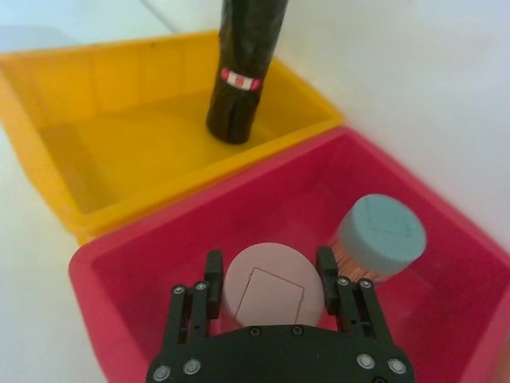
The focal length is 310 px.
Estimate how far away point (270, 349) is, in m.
0.105
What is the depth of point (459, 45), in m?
0.207
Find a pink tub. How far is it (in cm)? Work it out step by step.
Position in the image: (267, 291)
Endpoints: (223, 284), (321, 284)
Span in the image = 321 − 223 = 98 px
Actual span ≈ 4.8 cm
Depth = focal length × actual span / span in the image = 310 × 4.8 / 98 = 15.2 cm
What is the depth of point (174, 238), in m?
0.189
